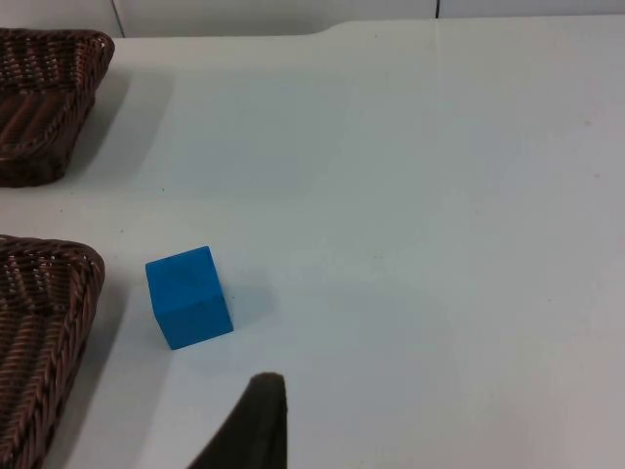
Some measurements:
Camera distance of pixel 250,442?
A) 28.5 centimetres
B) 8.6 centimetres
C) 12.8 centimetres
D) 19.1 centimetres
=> B) 8.6 centimetres
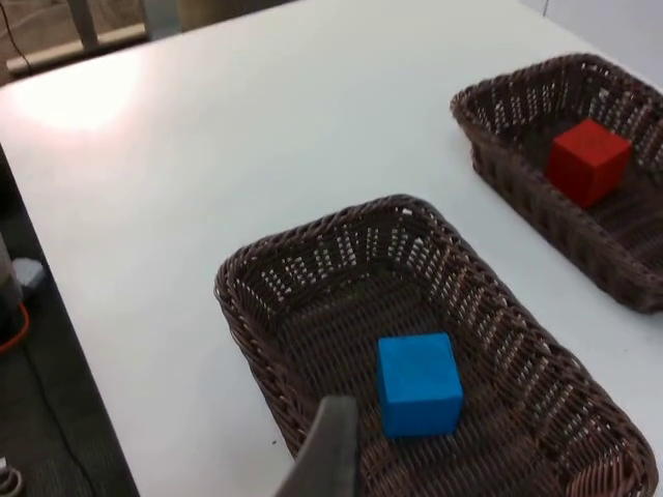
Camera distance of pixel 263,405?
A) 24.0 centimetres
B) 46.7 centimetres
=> B) 46.7 centimetres
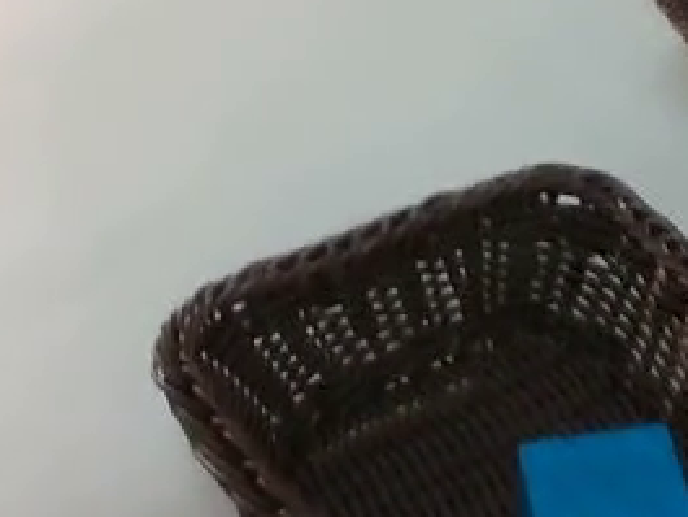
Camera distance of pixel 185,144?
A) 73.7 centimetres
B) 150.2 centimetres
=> A) 73.7 centimetres
